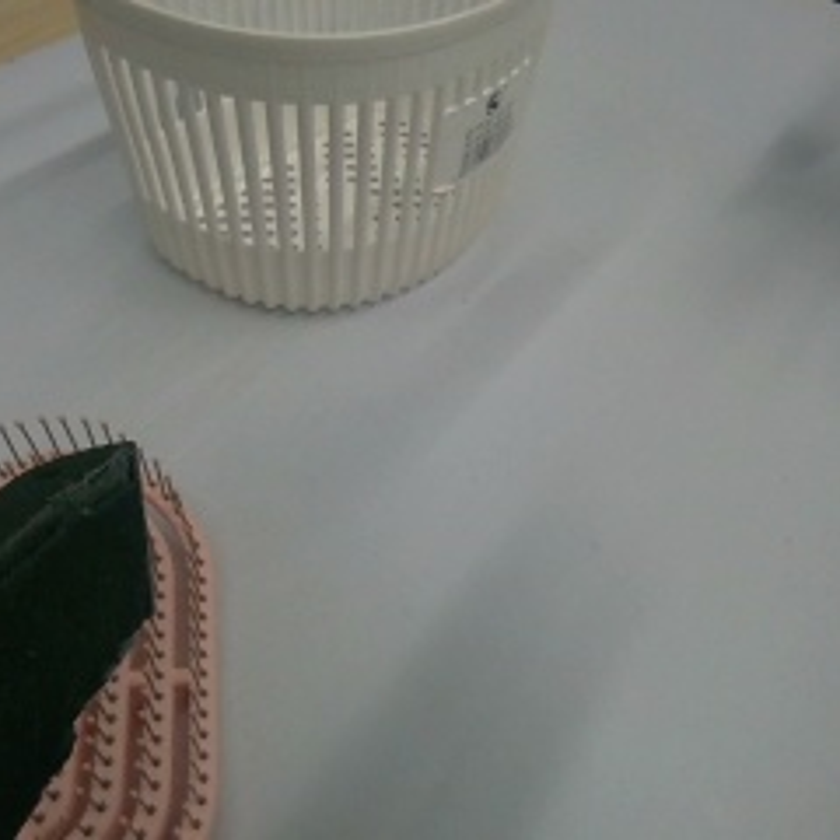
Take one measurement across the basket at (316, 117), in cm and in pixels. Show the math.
True size ≈ 12.5 cm
Edges: (124, 155), (509, 155)
Size in the image = 509 - 124 = 385 px
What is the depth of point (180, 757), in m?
0.17
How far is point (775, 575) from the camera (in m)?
0.23
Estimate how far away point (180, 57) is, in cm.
19.1
